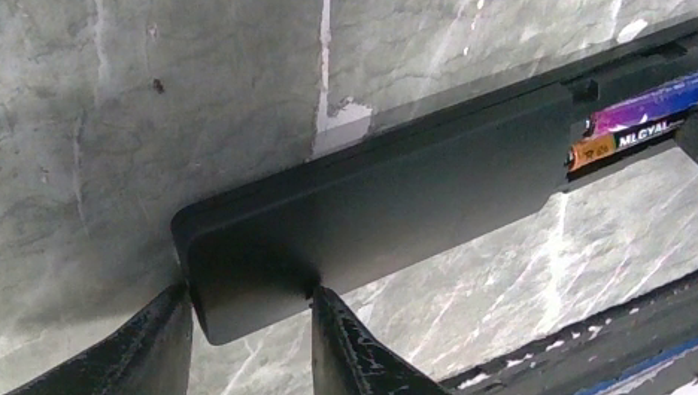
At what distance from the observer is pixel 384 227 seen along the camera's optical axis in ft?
0.489

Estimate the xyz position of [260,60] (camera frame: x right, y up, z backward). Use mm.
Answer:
(-16, 25, -118)

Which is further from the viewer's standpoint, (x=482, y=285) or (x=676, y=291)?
(x=676, y=291)

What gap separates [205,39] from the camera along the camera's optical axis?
4.35 inches

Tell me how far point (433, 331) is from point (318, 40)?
0.408 ft

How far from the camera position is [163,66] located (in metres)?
0.109

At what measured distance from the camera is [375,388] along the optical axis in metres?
0.086

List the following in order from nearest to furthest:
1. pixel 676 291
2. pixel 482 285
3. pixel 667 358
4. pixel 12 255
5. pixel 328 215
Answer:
pixel 12 255 → pixel 328 215 → pixel 482 285 → pixel 676 291 → pixel 667 358

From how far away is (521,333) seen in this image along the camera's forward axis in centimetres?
25.0

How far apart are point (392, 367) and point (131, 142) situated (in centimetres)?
6.2

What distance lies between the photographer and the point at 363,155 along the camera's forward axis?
0.458ft

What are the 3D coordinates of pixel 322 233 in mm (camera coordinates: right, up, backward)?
(-6, -8, -141)

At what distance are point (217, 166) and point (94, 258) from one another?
3.2 centimetres

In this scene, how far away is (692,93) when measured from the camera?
17.1cm

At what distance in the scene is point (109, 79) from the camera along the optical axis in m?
0.106

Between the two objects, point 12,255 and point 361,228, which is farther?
point 361,228

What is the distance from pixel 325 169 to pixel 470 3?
1.75 inches

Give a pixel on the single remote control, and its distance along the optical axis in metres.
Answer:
(392, 182), 0.142 metres
